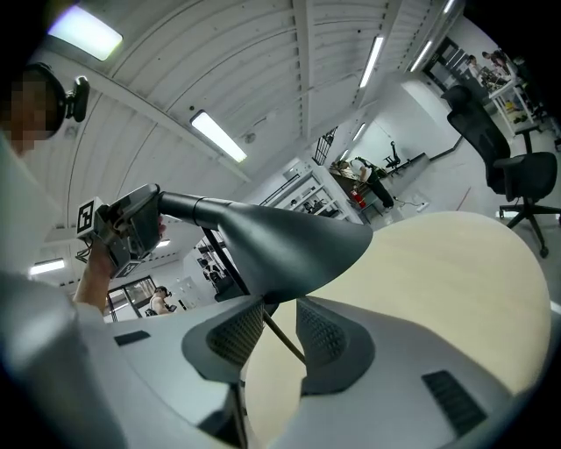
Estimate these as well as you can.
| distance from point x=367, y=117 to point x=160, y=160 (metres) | 6.19 |
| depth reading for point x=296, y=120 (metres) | 2.50 |
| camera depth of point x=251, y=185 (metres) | 3.61 |
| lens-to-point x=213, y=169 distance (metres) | 2.35 |
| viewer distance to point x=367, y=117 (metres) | 3.45 |
